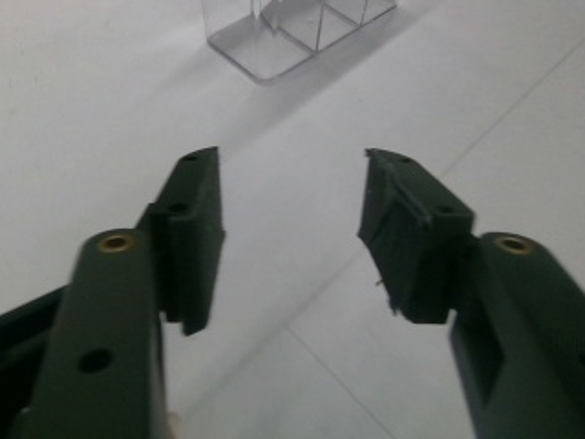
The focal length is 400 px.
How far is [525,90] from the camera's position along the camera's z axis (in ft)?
0.78

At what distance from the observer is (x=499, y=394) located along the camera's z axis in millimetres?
67

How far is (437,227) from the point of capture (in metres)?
0.08

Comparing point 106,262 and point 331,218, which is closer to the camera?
point 106,262

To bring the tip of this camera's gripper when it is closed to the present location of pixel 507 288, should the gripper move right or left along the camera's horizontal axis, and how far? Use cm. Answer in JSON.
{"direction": "right", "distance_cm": 3.9}

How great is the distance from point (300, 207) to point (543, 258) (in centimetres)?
12.0

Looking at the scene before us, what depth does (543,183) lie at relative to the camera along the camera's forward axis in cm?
20.3

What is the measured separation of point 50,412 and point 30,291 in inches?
5.33

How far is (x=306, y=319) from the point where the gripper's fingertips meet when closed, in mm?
70

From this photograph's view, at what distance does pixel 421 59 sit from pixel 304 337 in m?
0.18

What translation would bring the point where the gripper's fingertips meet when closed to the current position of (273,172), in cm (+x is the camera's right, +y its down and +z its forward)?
(-0.8, -1.9, 9.0)

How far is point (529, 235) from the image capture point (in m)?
0.19

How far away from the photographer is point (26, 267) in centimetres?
16.2

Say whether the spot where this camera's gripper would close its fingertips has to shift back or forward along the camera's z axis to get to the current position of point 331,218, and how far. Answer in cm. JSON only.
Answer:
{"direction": "forward", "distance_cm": 7.9}

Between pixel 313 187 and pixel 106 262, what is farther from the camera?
pixel 313 187

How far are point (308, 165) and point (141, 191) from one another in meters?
0.08

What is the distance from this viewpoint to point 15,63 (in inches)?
9.00

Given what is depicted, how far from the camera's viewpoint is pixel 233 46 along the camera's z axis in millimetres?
233

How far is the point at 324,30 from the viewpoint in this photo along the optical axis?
24.1 cm

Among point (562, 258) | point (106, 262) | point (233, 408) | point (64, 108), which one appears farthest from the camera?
point (64, 108)

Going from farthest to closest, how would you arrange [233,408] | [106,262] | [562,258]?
[562,258]
[233,408]
[106,262]

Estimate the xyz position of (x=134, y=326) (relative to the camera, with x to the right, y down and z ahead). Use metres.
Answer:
(-0.025, 0.017, 0.060)

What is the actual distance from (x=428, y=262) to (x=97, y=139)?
181mm

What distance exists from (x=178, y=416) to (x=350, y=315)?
0.08m

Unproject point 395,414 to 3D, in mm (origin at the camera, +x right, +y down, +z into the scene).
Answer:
(37, 71, 146)

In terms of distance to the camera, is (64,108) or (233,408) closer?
(233,408)

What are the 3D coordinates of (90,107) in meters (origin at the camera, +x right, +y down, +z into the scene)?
(-0.112, -0.063, 0.213)
